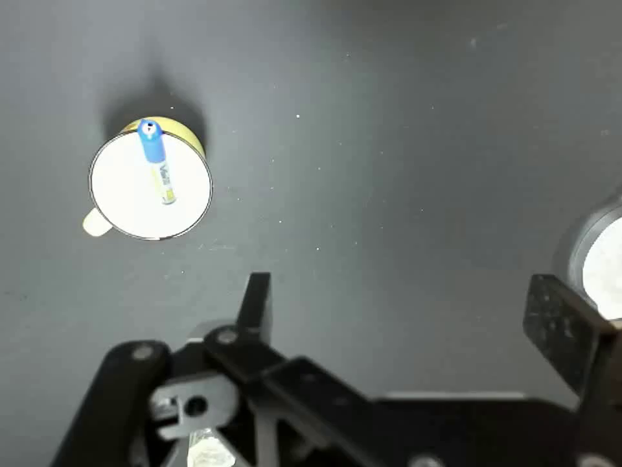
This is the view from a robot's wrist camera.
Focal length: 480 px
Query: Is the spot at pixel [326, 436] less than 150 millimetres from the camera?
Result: Yes
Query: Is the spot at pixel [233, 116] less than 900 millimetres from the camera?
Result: Yes
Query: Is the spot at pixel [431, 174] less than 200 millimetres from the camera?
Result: No
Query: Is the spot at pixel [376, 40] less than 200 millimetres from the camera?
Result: No
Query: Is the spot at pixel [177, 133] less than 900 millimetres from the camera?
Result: Yes
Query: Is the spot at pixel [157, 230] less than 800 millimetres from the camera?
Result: Yes
